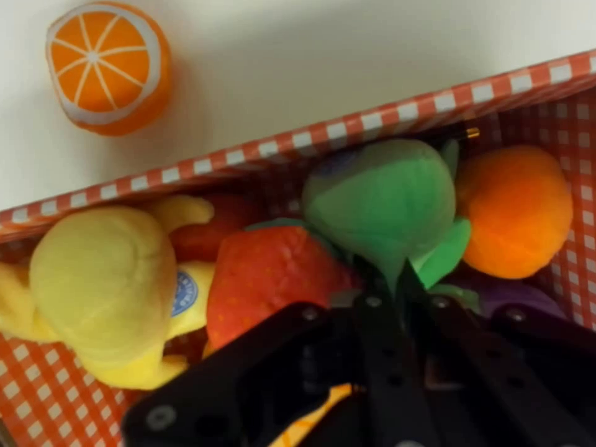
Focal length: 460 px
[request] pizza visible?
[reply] no
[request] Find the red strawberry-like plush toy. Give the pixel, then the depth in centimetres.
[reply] [274, 274], 15.6 centimetres
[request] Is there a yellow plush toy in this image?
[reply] yes
